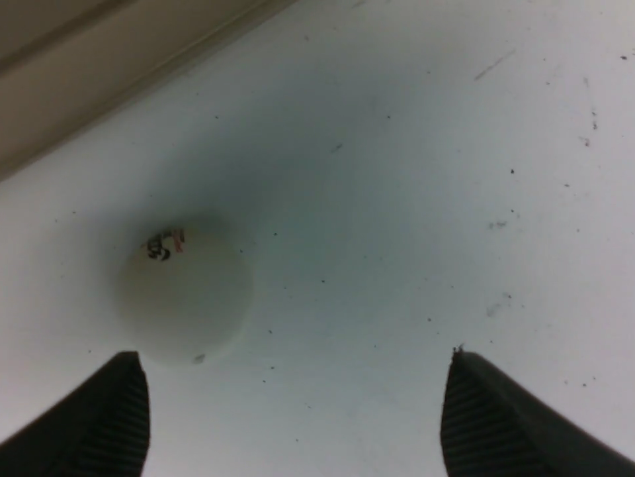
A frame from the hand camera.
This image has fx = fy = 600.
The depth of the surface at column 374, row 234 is 21.7 centimetres.
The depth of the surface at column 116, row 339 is 18.7 centimetres.
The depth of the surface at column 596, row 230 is 24.1 centimetres.
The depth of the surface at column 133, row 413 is 10.4 centimetres.
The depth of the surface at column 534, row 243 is 23.3 centimetres.
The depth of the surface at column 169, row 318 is 19.2 centimetres.
